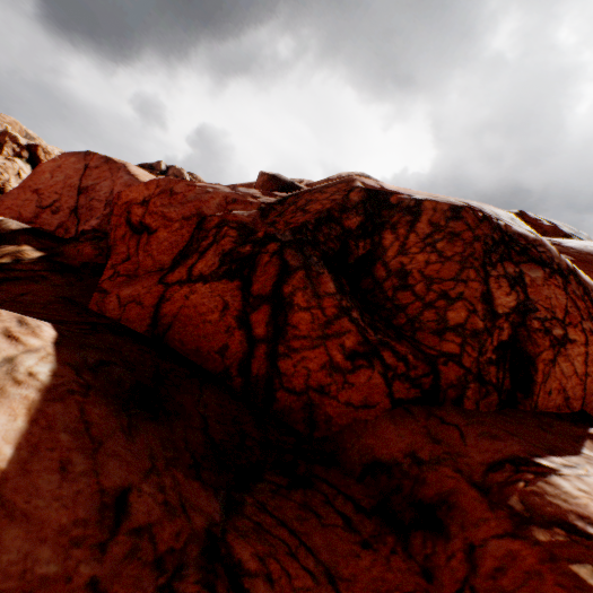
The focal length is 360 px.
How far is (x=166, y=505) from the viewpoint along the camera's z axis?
514 cm

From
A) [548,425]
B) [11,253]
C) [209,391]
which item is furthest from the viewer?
[11,253]

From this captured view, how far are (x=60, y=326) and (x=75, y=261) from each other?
10918 millimetres

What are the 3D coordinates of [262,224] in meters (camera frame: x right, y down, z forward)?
(-1.15, -2.41, 11.91)

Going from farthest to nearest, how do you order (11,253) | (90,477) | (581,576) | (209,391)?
(11,253), (209,391), (581,576), (90,477)

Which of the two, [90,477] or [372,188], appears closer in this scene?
[90,477]

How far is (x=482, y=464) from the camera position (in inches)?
292

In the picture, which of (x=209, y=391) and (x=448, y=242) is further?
(x=448, y=242)

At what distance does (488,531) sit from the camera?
6310mm

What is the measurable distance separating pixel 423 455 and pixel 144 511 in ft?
18.7

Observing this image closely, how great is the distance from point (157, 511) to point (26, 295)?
394 inches

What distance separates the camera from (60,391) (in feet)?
17.5

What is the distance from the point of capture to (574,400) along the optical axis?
10.8 meters

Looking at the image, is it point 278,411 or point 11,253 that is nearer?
point 278,411

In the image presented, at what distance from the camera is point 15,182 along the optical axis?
4775 cm

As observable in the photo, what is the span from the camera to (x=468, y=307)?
967 centimetres

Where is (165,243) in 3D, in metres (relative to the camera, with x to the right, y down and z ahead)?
(-4.68, -1.90, 12.58)

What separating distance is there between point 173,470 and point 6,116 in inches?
2874

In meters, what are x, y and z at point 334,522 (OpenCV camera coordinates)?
(0.68, 4.10, 6.69)

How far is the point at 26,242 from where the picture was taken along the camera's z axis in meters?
15.4

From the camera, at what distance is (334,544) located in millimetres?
6347

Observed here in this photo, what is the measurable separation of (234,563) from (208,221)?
9.56 meters

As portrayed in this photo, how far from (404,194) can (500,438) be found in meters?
7.30
